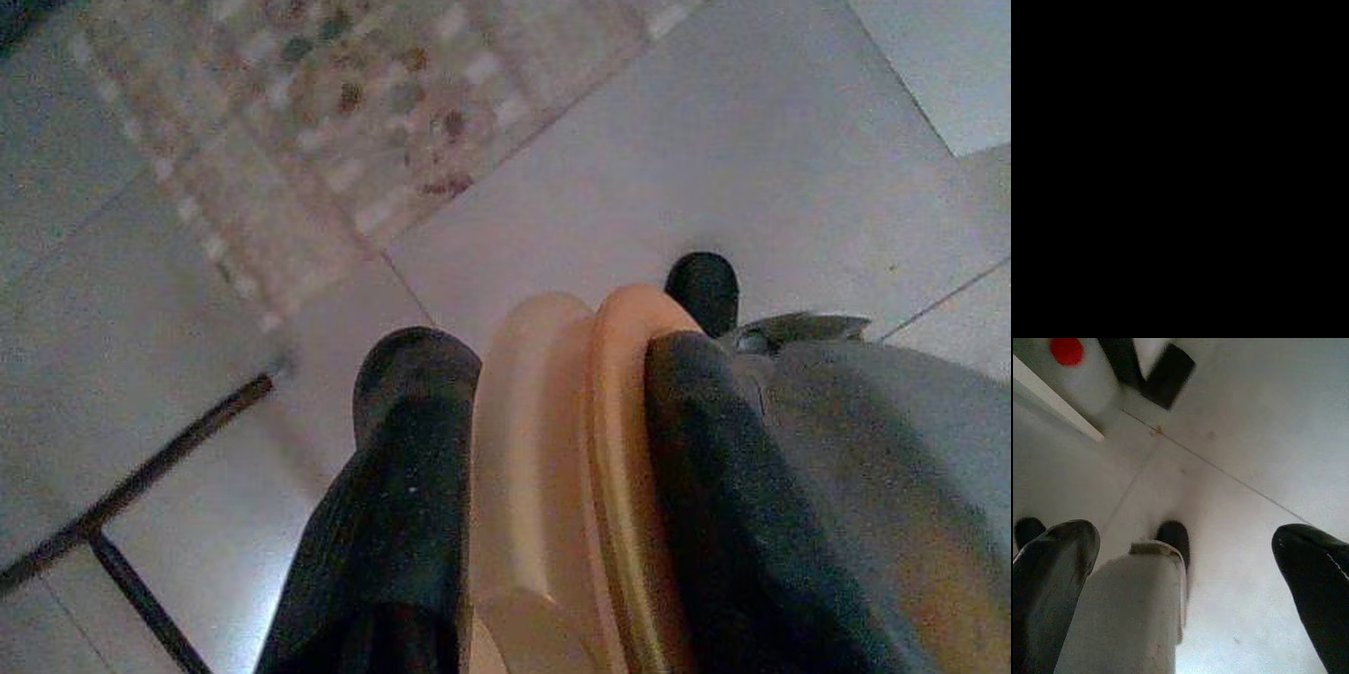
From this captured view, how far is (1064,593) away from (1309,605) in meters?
0.069

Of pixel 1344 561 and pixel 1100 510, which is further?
pixel 1100 510

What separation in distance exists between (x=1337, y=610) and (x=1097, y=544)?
3.10 inches

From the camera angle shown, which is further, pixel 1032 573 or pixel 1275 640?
pixel 1275 640

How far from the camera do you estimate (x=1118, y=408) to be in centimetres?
58.6

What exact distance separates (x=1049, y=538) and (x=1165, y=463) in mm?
540

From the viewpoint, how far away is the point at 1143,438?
0.605m

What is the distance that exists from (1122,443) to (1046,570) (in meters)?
0.570

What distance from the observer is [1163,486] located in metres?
0.610

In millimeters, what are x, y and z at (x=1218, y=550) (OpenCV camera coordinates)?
(80, 95, 612)

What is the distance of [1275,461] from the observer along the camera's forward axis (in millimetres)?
603

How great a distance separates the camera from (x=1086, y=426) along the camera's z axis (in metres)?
0.493

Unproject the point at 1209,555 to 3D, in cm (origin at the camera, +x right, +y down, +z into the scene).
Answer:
(6.2, 10.6, 61.2)

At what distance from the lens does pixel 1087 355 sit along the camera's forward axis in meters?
0.389

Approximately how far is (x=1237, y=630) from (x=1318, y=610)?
59.3 centimetres

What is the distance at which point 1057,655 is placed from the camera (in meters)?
0.073

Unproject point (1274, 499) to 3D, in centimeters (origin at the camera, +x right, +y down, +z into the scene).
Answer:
(19.7, -1.4, 60.7)

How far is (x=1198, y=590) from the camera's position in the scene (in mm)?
613

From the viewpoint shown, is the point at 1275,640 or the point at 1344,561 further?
the point at 1275,640

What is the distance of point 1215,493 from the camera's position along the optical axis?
23.97 inches

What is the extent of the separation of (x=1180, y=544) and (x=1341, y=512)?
0.342m
